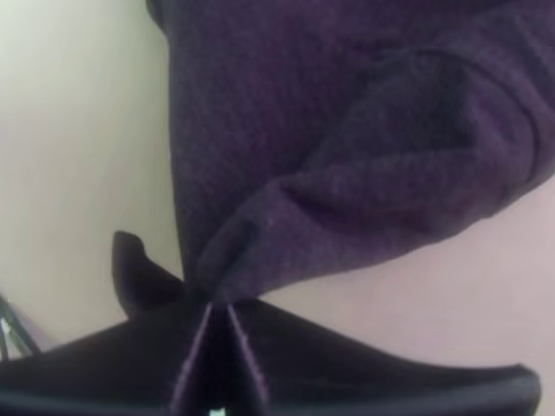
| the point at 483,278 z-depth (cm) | 21.3 |
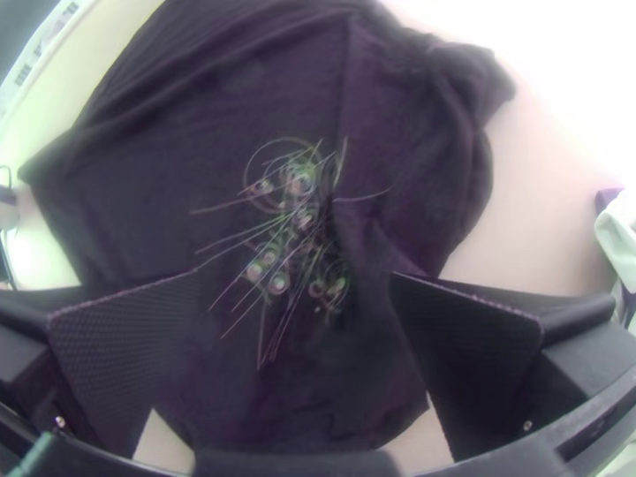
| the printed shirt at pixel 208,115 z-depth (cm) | 28.7 |
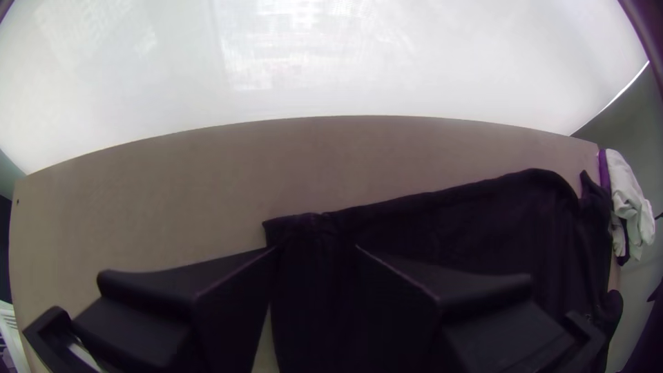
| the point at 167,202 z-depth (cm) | 11.8 |
